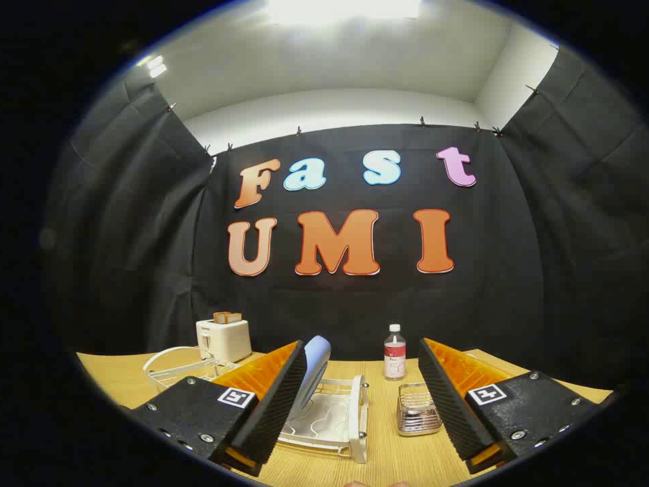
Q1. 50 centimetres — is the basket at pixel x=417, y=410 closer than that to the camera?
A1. Yes

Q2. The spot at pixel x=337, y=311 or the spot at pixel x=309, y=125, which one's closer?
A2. spot at pixel x=337, y=311

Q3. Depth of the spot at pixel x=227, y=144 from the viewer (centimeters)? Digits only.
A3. 134.6

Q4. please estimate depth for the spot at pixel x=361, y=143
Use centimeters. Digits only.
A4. 107.0

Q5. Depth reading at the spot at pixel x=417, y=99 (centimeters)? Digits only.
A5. 124.4

